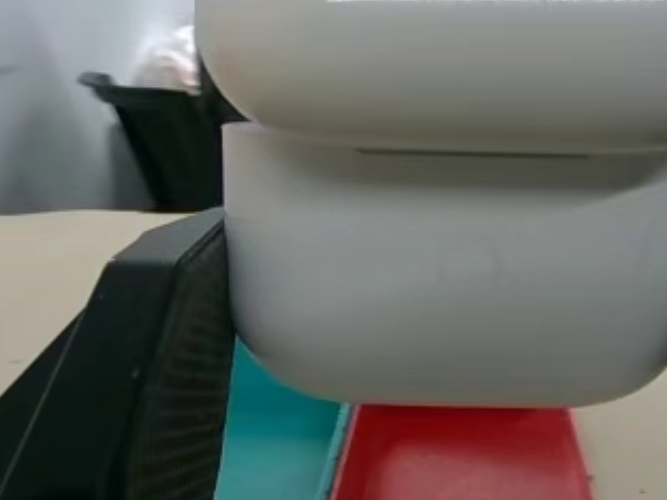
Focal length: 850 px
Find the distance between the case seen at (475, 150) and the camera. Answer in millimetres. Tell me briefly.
Roughly 80 millimetres.

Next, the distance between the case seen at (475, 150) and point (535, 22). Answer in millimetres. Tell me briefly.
roughly 14 millimetres

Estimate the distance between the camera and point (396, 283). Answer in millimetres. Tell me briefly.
85 millimetres or so.

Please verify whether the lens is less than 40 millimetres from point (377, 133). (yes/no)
No

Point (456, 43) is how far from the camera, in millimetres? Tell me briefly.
Somewhere near 72 millimetres.

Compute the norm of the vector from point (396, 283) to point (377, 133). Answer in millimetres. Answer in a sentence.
That's roughly 16 millimetres.

